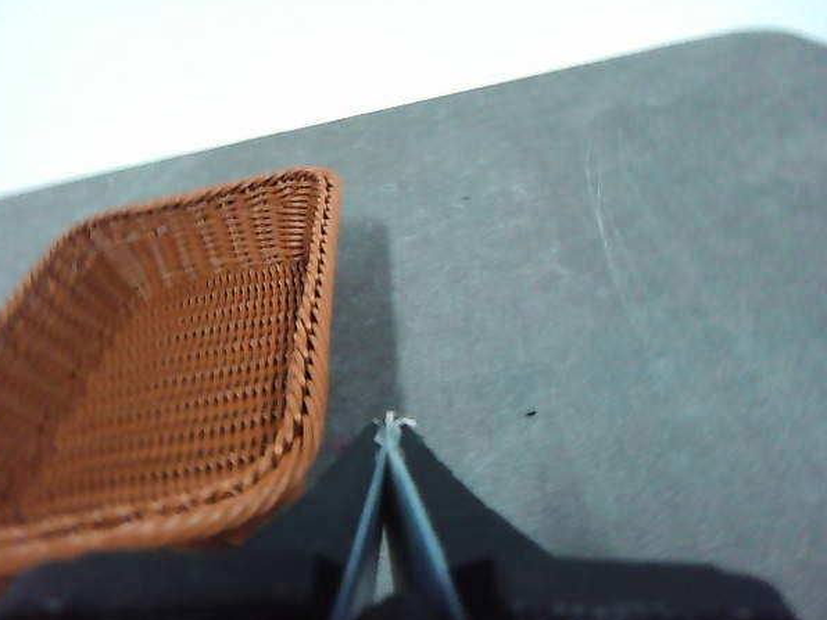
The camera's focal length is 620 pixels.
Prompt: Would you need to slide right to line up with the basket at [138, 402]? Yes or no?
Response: no

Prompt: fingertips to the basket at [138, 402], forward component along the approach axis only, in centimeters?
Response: 19.4

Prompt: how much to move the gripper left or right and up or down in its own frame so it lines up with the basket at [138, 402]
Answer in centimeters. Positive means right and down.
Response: (-14.3, 10.1)

